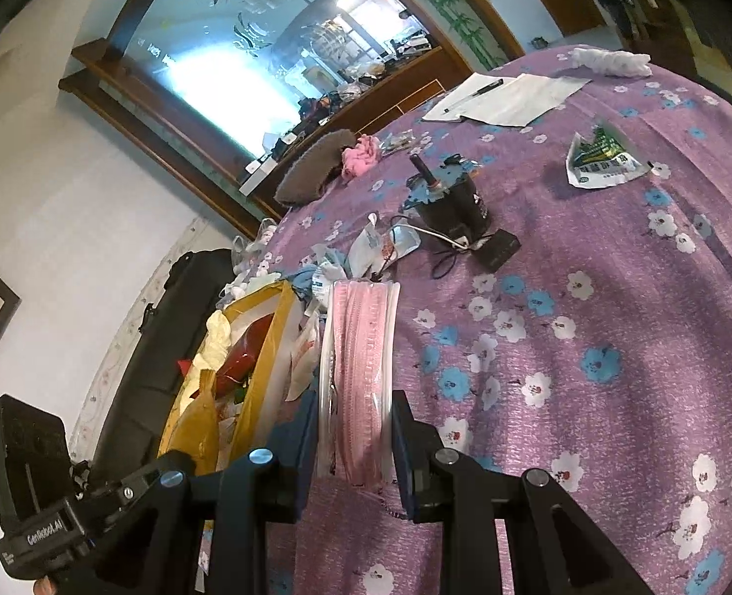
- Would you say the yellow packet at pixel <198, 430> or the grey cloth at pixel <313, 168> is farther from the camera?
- the grey cloth
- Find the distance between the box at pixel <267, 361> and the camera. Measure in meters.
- 0.285 m
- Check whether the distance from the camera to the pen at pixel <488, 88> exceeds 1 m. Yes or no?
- no
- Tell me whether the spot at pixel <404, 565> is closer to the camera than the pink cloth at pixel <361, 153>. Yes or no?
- yes
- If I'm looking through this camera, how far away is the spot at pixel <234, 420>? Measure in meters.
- 0.257 m
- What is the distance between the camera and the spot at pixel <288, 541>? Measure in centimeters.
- 15.9 cm
